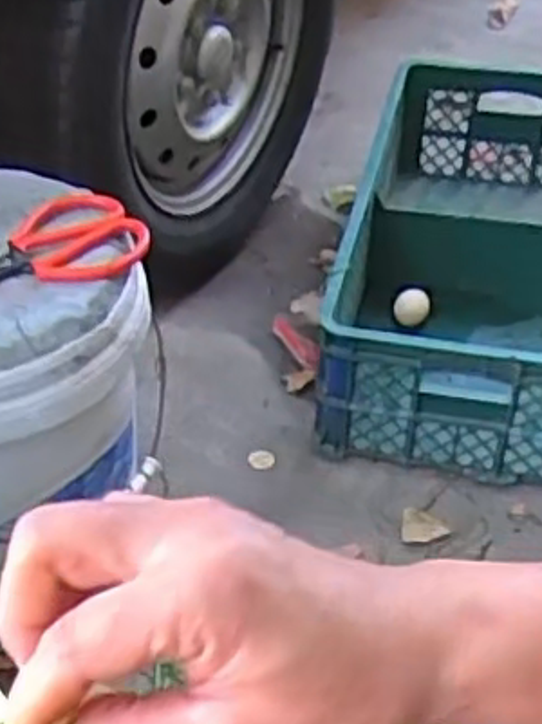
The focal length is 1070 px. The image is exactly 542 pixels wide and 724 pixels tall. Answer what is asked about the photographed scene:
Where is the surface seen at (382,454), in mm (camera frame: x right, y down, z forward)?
(122, 103, 1189)

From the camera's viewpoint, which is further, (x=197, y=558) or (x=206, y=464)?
(x=206, y=464)

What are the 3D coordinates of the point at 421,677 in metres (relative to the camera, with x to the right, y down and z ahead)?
(0.041, 0.085, 0.283)

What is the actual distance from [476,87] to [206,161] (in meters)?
0.42

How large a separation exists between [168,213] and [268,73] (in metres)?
0.24

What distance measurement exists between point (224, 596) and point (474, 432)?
0.93 meters

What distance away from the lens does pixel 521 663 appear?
0.29 meters

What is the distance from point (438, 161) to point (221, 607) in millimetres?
1441

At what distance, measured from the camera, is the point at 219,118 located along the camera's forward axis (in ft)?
4.59

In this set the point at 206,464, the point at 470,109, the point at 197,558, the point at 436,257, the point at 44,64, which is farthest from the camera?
the point at 470,109

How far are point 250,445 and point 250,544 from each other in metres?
0.95

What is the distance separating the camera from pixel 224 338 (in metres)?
1.36

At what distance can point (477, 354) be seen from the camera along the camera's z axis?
110.2cm

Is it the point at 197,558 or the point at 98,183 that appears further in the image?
the point at 98,183

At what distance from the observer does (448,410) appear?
1153 millimetres

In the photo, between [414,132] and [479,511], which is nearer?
[479,511]

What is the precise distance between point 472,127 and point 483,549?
743 mm

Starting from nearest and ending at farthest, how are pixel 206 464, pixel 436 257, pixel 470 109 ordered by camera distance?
1. pixel 206 464
2. pixel 436 257
3. pixel 470 109

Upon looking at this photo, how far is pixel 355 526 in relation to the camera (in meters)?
1.14

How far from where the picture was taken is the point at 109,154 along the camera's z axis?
1.21 metres

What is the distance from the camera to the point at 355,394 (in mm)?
1163

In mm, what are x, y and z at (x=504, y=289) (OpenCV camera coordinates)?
(291, -87, 1389)

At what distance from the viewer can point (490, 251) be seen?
4.490 feet
